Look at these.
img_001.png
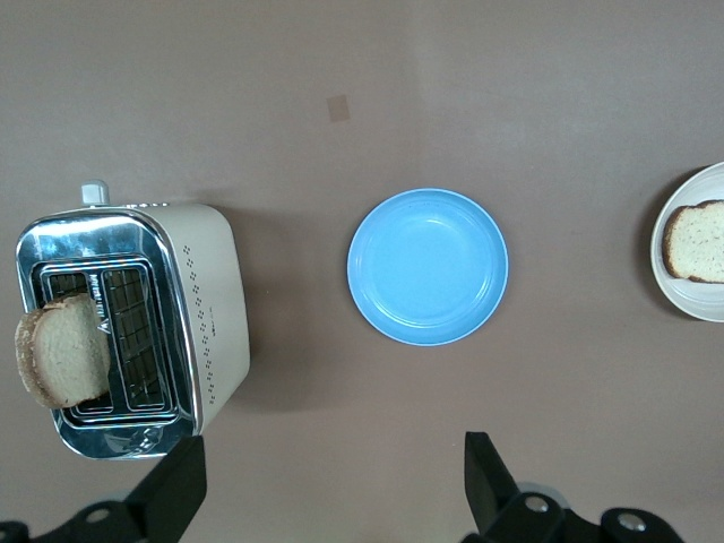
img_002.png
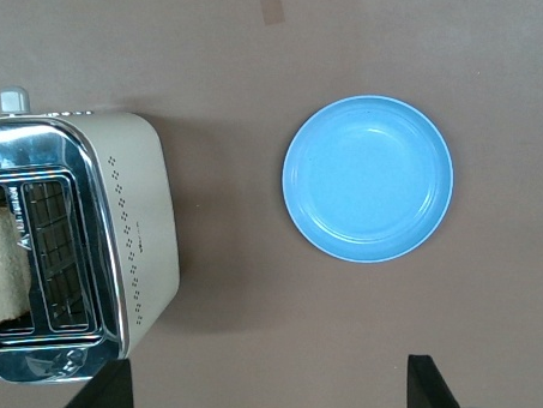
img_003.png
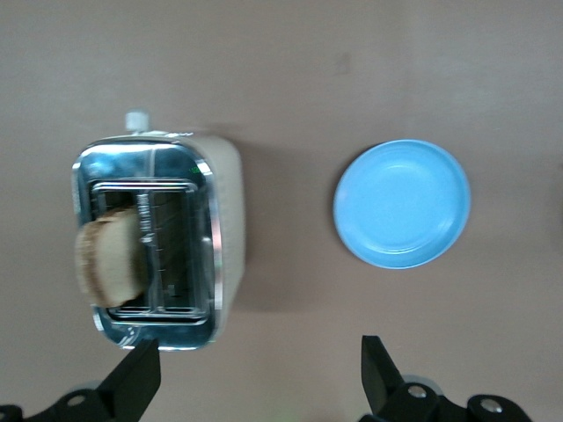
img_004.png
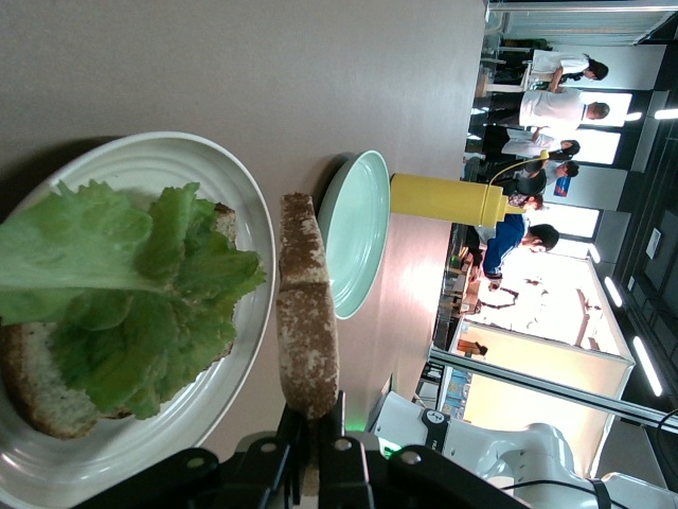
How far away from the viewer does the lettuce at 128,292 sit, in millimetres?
about 172 millimetres

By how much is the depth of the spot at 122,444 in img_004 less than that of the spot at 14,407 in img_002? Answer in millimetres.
457 millimetres

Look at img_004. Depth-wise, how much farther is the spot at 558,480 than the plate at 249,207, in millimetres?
about 461 millimetres

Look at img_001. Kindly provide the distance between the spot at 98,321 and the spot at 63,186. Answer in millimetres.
about 269 millimetres

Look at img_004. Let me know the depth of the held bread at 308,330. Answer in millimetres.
about 130 millimetres

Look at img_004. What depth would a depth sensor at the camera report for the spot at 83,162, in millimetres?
about 166 millimetres

